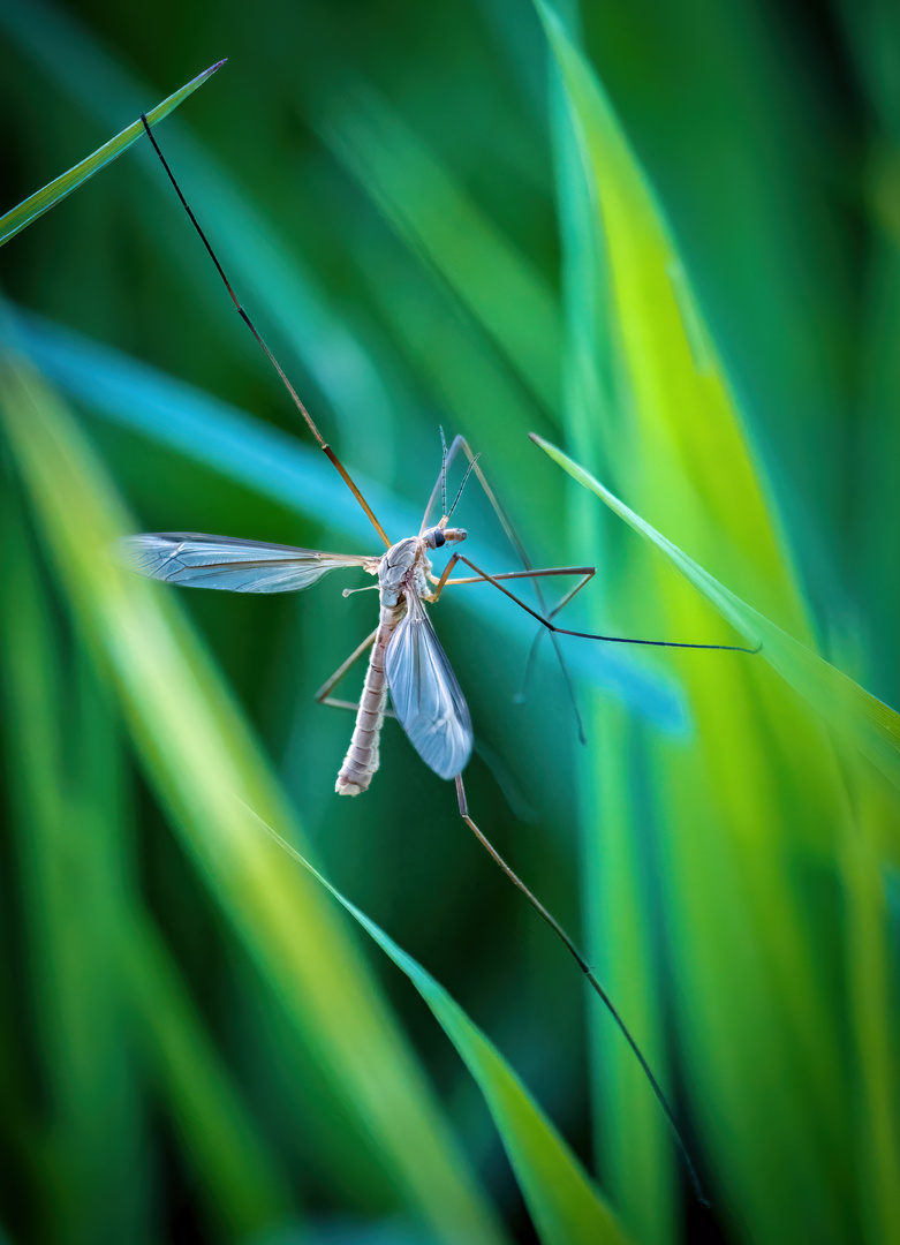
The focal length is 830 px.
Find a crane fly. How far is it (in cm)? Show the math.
Position in the image: (398, 638)
Edges: (143, 122), (703, 1198)
Apparent size = √((703 − 143)² + (1198 − 122)²) = 1213 px
True size ≈ 7.3 cm
Depth = focal length × true size ÷ apparent size = 830 × 7.3 ÷ 1213 = 5.0 cm
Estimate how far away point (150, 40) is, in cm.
5.7
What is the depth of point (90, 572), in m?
0.045
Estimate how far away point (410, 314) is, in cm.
5.4
